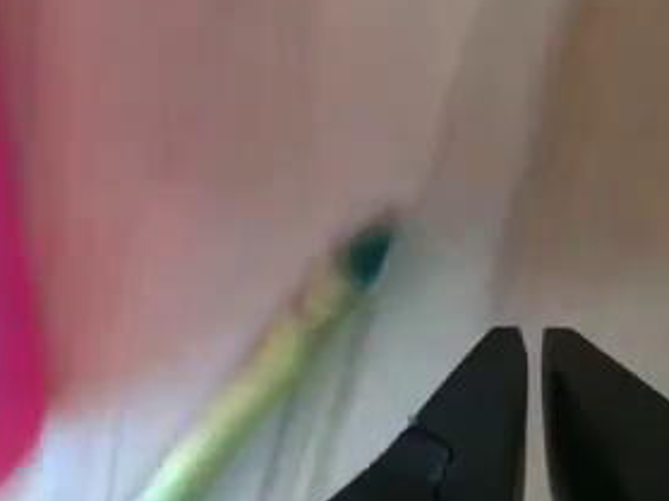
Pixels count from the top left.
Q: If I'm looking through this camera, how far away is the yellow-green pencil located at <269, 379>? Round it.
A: 13 cm from the camera.
